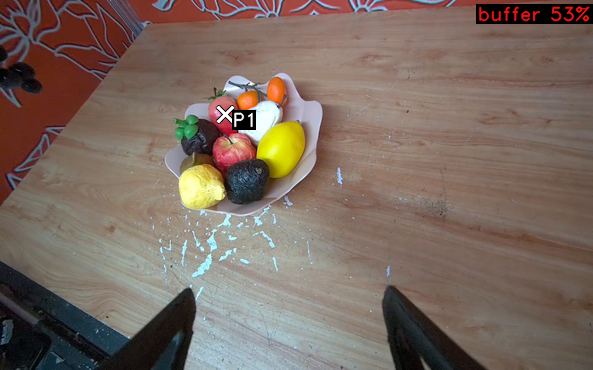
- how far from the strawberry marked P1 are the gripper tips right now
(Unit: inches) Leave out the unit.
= 12.0
